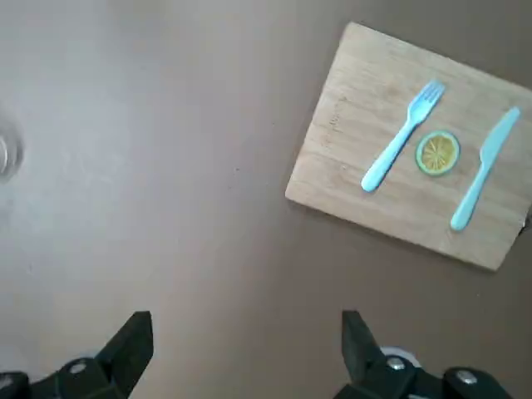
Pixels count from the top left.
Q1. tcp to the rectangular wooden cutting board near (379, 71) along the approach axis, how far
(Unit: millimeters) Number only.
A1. 281

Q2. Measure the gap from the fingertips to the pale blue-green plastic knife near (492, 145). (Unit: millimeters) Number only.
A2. 434

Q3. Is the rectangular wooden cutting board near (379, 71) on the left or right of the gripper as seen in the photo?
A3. right

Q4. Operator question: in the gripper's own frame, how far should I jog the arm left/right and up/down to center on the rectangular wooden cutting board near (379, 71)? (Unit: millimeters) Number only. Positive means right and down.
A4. (152, -191)

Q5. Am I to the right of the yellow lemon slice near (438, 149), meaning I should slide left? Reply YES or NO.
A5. NO

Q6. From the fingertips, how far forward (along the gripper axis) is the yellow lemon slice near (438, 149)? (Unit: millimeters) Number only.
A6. 288

